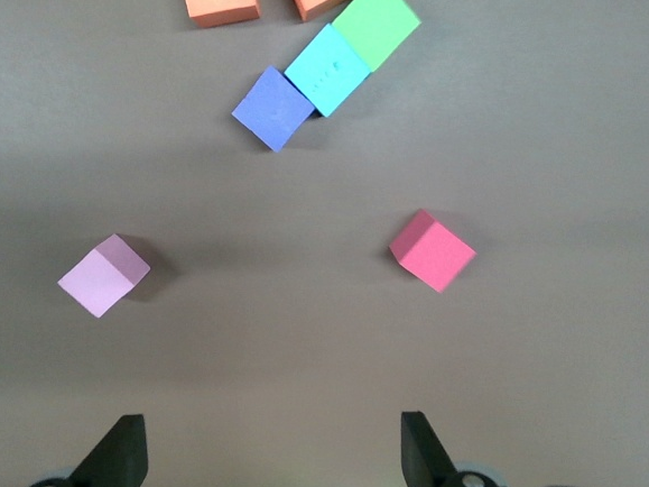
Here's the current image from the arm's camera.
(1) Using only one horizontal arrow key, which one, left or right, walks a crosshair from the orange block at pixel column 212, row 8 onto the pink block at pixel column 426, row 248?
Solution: right
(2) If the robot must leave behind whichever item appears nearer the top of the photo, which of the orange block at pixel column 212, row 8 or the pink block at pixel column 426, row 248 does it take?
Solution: the pink block
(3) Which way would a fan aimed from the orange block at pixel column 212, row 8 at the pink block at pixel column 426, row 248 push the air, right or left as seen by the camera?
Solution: right
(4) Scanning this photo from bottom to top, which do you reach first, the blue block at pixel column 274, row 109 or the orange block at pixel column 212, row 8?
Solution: the blue block
